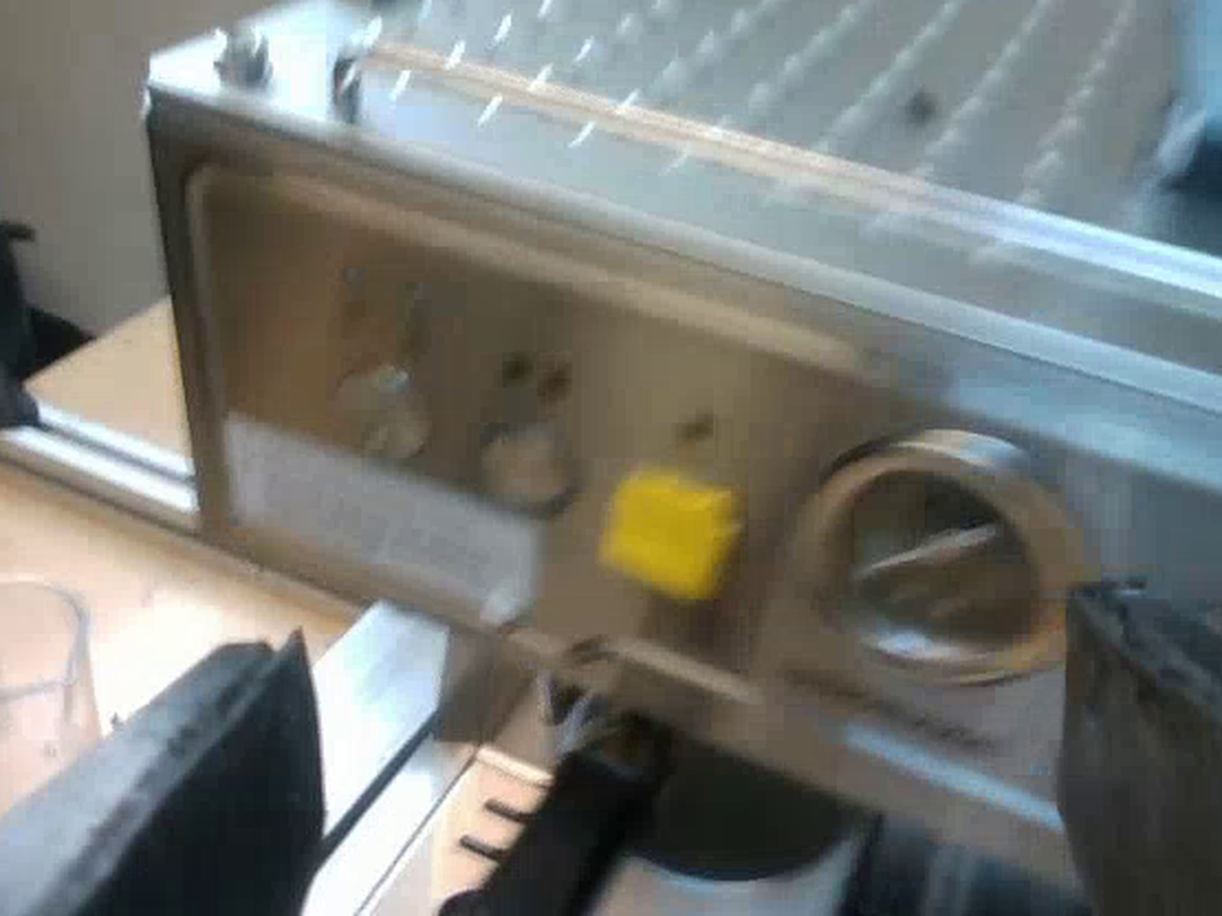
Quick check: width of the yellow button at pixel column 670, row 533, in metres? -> 0.024 metres or so.
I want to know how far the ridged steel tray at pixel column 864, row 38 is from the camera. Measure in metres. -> It's 0.306 metres away.
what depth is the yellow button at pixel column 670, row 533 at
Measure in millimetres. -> The yellow button at pixel column 670, row 533 sits about 235 millimetres away.
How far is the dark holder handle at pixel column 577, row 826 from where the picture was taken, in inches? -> 11.4 inches.
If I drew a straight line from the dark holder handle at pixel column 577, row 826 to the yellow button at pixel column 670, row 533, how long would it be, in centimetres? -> Around 9.0 centimetres, point to point.
